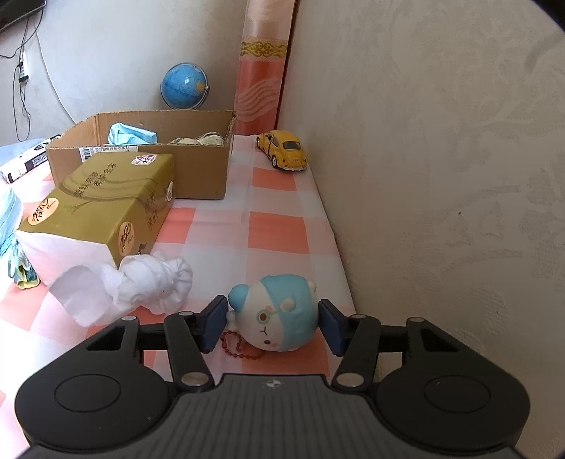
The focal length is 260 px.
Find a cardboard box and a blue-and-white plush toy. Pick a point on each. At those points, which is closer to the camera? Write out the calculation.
Cardboard box: at (201, 166), depth: about 24.7 cm
Blue-and-white plush toy: at (273, 314), depth: about 12.4 cm
Compare the depths: 12.4 < 24.7
Closer to the camera: blue-and-white plush toy
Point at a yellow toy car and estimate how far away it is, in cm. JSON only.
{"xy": [281, 145], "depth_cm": 35.0}
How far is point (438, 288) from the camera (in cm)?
11.6
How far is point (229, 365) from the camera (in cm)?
14.5
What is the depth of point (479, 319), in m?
0.085
